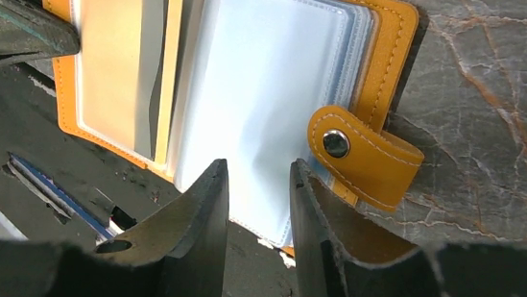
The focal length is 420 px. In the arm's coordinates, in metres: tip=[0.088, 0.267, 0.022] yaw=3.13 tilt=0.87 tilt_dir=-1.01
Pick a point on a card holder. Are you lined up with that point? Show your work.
Card holder: pixel (374, 171)
Going straight down, the gripper lands at: (272, 161)
Offset right in the image ≈ 0.042 m
Offset up in the image ≈ 0.005 m (measured in the arm's xy plane; from this camera angle, the point appears below the landing spot)
Image right, in the arm's axes = (cos(yaw), sin(yaw)) = (cos(3.13), sin(3.13)) = (-1.000, 0.012)
Image up, in the arm's axes = (-sin(yaw), cos(yaw)) = (-0.012, -1.000)
Move = offset right × image right + offset up × image up = 0.042 × (-1.000, 0.012) + 0.005 × (-0.012, -1.000) = (-0.042, -0.004) m
Target = tip + move = (0.088, 0.267) + (-0.042, -0.004) = (0.046, 0.263) m
Length of the move = √((-0.042)² + (-0.004)²) = 0.042 m
Lined up (within 0.02 m)? 0.042 ≥ 0.02, so no
